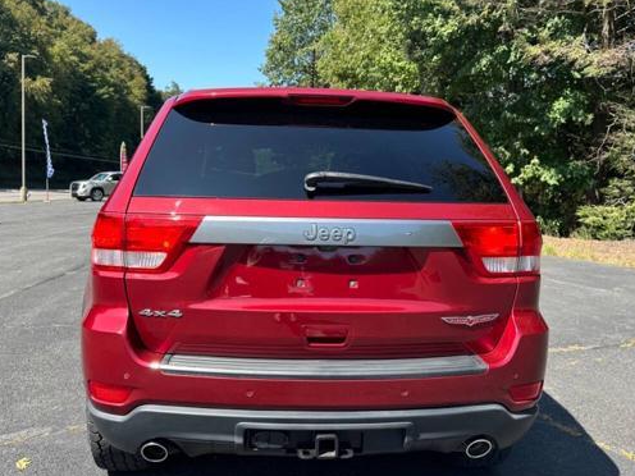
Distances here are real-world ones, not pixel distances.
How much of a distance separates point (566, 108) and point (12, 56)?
186 ft

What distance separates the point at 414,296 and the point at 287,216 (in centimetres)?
58

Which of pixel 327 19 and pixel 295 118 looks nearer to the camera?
pixel 295 118

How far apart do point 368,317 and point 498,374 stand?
1.89 ft

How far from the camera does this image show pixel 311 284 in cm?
232

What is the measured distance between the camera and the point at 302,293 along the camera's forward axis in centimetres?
232

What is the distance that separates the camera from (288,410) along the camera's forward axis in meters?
2.30

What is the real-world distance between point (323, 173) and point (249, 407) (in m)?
0.93

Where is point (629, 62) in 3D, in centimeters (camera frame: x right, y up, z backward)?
(720, 408, -1422)

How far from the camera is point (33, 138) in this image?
64.0 meters

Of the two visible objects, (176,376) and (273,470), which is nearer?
(176,376)

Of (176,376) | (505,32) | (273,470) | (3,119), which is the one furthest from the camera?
(3,119)

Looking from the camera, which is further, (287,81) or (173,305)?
(287,81)

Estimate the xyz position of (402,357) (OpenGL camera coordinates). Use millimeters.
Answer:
(331, -466, -2416)

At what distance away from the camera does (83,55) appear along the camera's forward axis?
72844mm

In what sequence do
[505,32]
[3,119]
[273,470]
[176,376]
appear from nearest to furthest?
1. [176,376]
2. [273,470]
3. [505,32]
4. [3,119]

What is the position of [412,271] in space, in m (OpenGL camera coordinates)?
(0.37, -0.13, -2.39)

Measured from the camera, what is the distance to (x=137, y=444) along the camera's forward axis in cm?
235

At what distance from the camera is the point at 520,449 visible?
3.64 metres

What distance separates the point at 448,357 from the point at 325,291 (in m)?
0.57

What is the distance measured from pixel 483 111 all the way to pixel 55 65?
195 feet

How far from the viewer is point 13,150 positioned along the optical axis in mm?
61587

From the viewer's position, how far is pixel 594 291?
27.7ft
